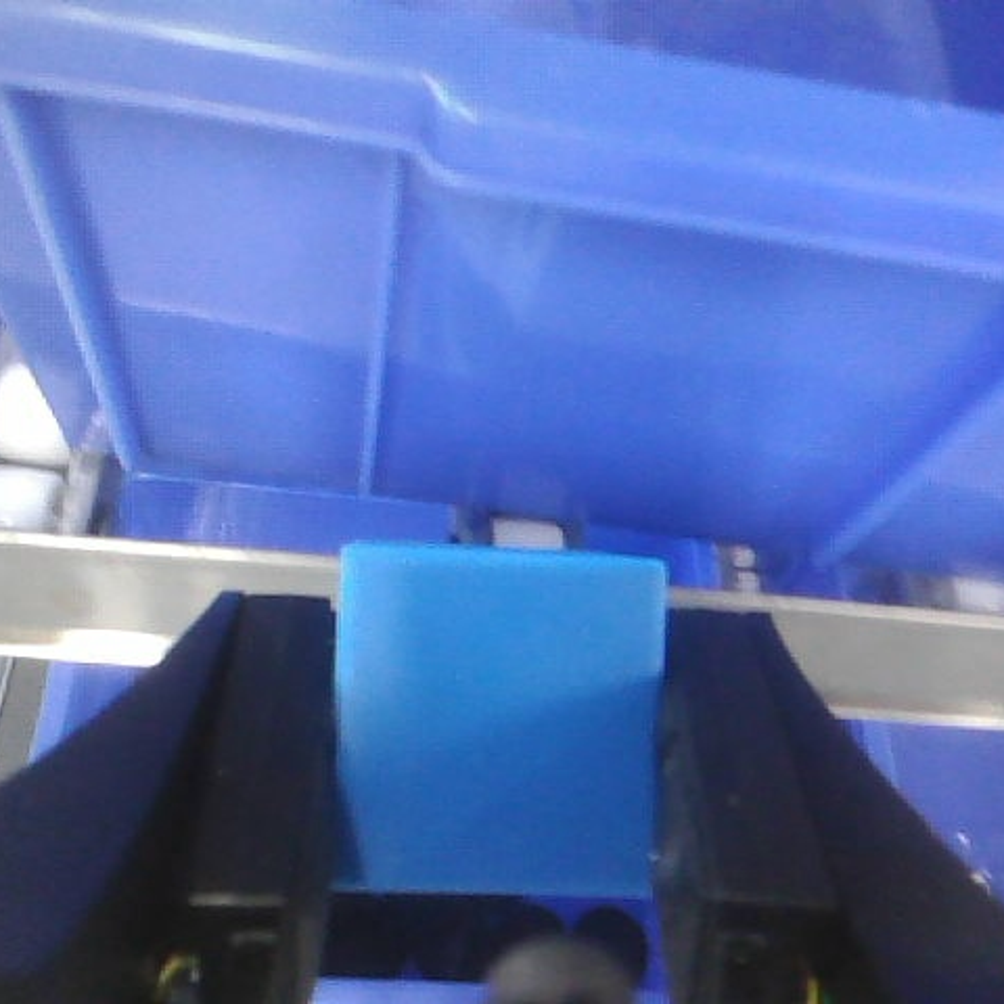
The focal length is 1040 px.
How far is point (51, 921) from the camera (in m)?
0.061
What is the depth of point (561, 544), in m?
0.325
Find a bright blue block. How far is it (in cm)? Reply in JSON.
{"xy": [500, 670], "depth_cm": 10.2}
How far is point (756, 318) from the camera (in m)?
0.217
